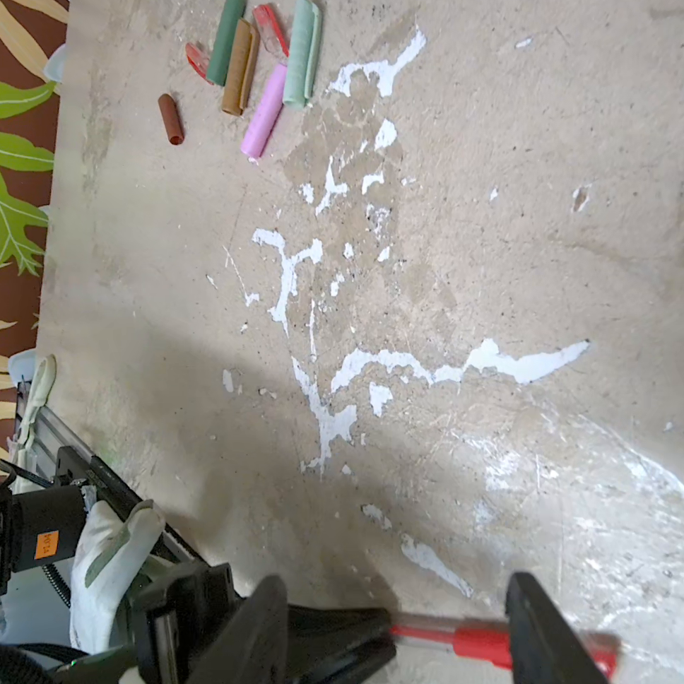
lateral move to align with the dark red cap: left: 18.1 centimetres
